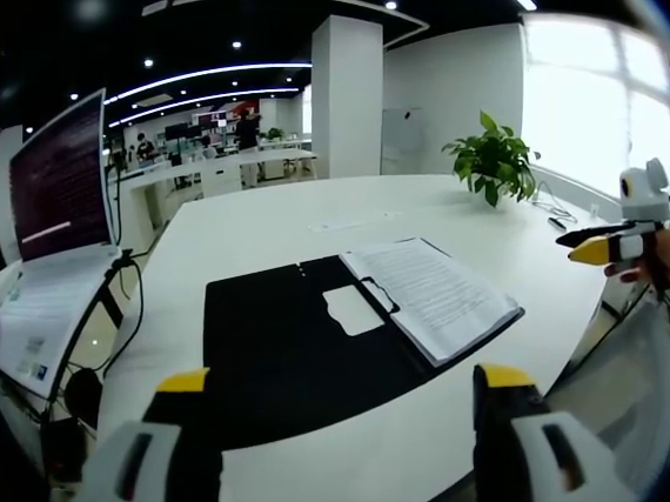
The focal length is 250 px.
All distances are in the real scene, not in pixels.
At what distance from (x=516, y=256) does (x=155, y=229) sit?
3486 millimetres

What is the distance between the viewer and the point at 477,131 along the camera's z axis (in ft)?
7.161

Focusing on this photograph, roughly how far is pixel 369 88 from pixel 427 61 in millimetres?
1042

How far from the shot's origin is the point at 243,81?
16.708ft

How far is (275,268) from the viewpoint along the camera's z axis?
46.8cm

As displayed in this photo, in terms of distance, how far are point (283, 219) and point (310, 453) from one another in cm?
61.8

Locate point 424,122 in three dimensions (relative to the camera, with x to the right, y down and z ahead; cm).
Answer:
(117.9, -172.1, 283.3)

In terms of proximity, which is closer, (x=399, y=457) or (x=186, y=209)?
(x=399, y=457)

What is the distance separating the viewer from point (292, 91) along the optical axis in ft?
19.824

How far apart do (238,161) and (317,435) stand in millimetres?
2461

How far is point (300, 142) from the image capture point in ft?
16.449

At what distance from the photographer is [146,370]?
0.237 meters

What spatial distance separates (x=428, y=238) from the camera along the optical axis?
0.579 metres

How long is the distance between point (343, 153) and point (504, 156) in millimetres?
2321

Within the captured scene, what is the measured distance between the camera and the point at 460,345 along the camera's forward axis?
27.3cm

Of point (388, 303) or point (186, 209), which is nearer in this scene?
point (388, 303)

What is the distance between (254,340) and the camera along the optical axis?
308 mm

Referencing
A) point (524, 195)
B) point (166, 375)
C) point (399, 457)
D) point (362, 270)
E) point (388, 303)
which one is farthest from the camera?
point (524, 195)

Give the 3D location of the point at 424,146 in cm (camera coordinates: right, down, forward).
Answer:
(118.8, -140.9, 295.0)

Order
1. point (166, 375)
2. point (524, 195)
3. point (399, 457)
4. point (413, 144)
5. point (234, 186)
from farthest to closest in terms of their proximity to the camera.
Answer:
point (413, 144) > point (234, 186) > point (524, 195) > point (166, 375) > point (399, 457)

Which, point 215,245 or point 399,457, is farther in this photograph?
point 215,245

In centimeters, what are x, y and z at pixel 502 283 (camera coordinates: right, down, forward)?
(32.6, 6.3, 40.0)

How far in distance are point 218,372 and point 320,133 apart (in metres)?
3.018
